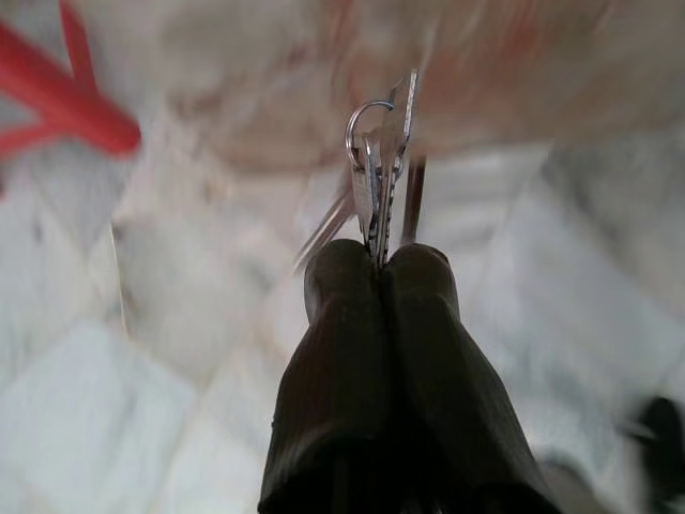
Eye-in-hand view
> Depth reading at the spot at (513, 27)? Round it.
29 centimetres.
> What distance separates the spot at (140, 91) from the camera? Round it.
82 centimetres.
> From this vantage point, how far off is the spot at (512, 229)? Round it.
68 centimetres.
> whats closer to the camera the spot at (460, 36) or the spot at (563, 446)
The spot at (460, 36).
> From the camera, how far is the spot at (162, 494)? Round it.
69 centimetres.
> Estimate the distance from the camera to the spot at (528, 315). Round it.
66 centimetres.
